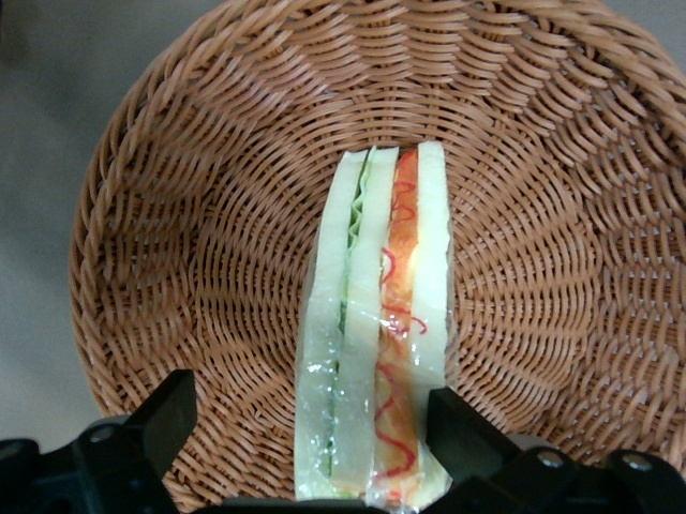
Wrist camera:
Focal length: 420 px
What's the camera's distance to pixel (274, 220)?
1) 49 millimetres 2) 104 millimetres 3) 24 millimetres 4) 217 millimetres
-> 4
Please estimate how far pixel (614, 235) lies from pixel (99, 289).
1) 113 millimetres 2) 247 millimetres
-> 2
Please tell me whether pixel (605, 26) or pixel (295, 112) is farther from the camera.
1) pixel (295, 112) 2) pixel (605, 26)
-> 1
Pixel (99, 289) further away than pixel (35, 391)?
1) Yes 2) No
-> 2
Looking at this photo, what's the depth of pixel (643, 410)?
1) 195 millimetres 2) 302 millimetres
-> 1
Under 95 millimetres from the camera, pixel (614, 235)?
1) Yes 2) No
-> 2
